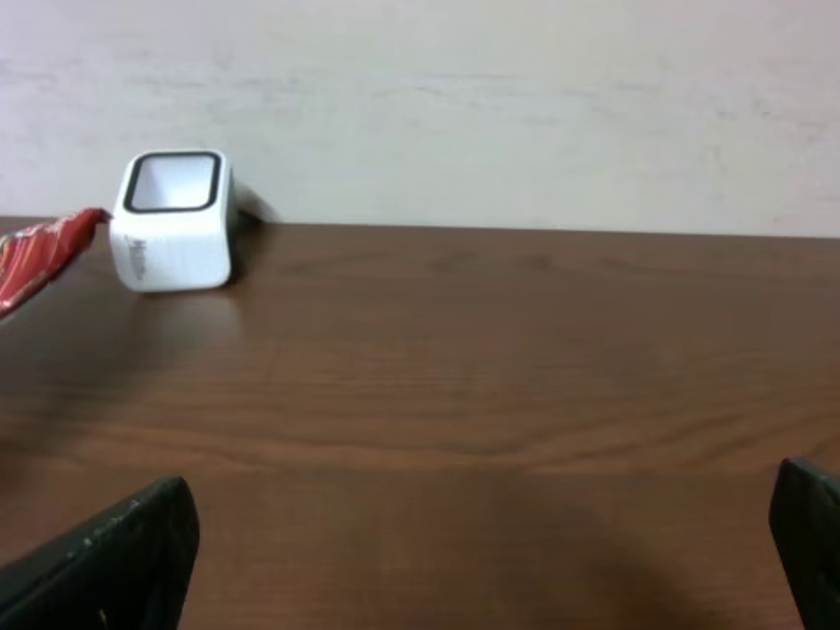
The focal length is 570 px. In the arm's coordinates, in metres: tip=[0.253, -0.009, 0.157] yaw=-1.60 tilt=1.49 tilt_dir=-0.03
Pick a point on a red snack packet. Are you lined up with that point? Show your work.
Red snack packet: at (14, 263)
Where the gripper would land if lowered vertically: below the image
Error right in the image: about -0.239 m
Error up in the image: about 0.200 m
Image right, in the arm's axes = (cos(yaw), sin(yaw)) = (cos(-1.60), sin(-1.60)) = (-0.029, -1.000)
Image up, in the arm's axes = (-sin(yaw), cos(yaw)) = (1.000, -0.029)
Move = error right * image right + error up * image up = -0.239 * (-0.029, -1.000) + 0.200 * (1.000, -0.029) = (0.207, 0.233) m
Goal = tip + move = (0.253, -0.009) + (0.207, 0.233) = (0.460, 0.224) m
Distance to move = sqrt(0.207^2 + 0.233^2) = 0.312 m
Lined up (within 0.02 m)? 0.312 >= 0.02, so no
